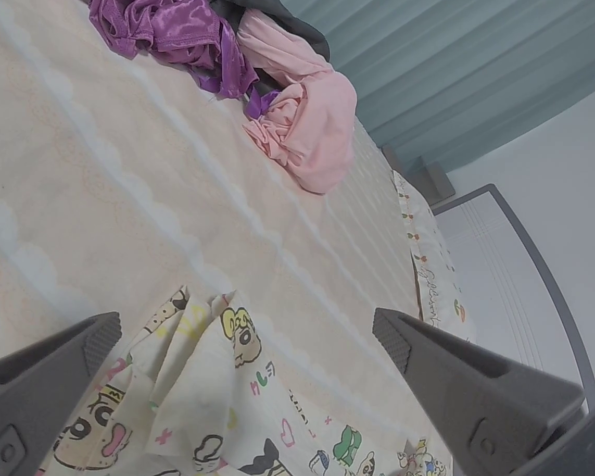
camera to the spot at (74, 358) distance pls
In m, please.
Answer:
0.063 m
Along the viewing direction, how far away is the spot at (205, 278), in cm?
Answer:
17.7 cm
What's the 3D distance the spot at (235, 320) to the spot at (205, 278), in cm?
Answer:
4.4 cm
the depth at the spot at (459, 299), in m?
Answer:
0.745 m
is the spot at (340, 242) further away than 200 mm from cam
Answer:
yes
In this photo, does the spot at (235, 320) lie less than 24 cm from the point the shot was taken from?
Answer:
yes
